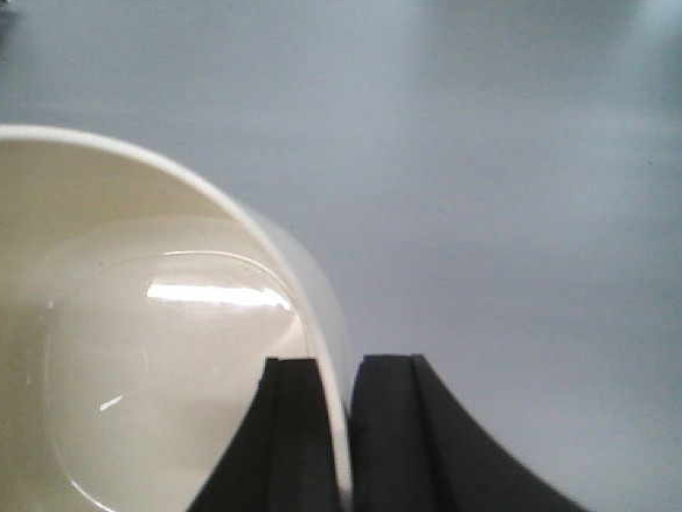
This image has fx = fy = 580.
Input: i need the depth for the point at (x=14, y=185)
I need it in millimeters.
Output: 135 millimeters
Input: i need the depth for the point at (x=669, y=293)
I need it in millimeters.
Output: 1286 millimeters
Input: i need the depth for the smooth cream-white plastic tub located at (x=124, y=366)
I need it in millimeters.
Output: 175 millimeters
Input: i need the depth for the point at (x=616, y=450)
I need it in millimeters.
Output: 1076 millimeters
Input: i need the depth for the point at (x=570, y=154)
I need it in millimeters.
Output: 1564 millimeters
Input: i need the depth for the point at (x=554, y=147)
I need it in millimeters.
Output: 1580 millimeters
